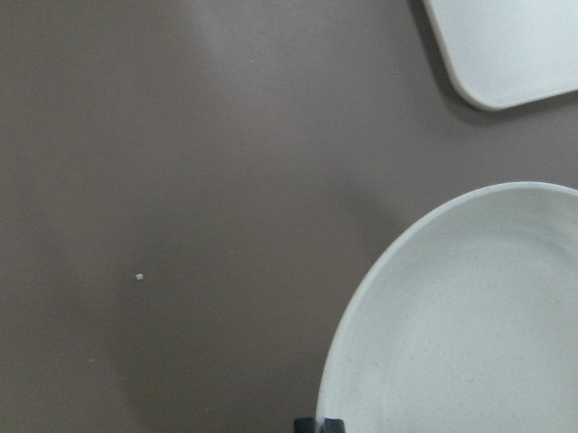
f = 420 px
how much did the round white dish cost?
can't tell from the photo
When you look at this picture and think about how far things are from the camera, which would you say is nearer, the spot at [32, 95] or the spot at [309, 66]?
The spot at [32, 95].
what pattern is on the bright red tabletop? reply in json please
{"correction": "the tabletop isn't bright red, it's a dull grey-brown", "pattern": "plain, with a few small specks"}
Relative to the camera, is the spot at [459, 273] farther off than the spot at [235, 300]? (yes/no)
No.
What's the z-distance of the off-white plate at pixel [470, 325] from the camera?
Approximately 198 mm.
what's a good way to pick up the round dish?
grip the rim gently, keep it level
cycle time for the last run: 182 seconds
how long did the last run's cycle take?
182 seconds
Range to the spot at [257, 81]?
Approximately 289 mm.
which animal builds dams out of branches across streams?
a beaver
